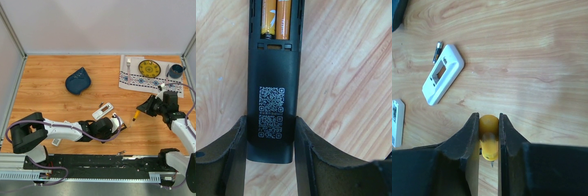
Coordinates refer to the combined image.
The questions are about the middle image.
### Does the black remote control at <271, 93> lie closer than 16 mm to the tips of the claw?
no

